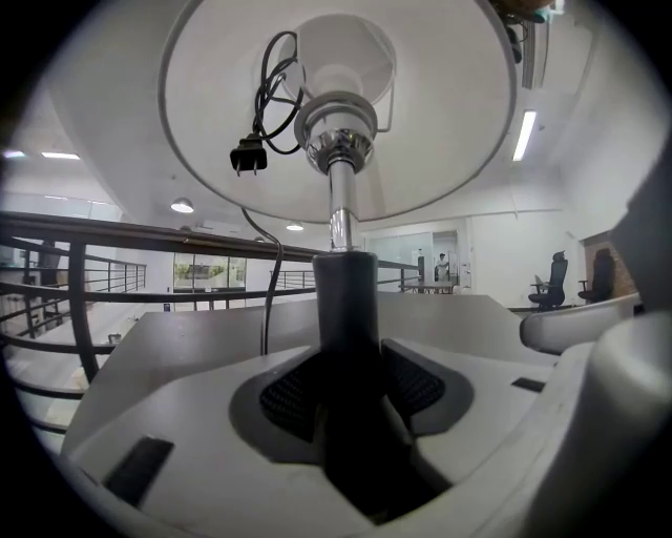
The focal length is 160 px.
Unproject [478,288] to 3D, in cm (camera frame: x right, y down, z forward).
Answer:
(308.1, 49.0, 290.7)

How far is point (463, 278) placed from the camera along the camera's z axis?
397.4 centimetres

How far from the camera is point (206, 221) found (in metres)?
4.801

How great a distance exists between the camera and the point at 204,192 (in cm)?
370.0

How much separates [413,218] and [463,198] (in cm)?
130.3

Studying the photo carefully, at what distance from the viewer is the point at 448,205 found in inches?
124.55

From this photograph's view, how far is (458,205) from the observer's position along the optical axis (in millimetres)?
3027

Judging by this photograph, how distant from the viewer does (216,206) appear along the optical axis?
4580 millimetres

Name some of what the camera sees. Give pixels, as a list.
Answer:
- table lamp (338, 216)

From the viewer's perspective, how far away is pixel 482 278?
2.852 m

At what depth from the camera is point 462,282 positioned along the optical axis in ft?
13.091

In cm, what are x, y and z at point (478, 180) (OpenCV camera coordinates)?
(315.3, -200.0, 270.1)
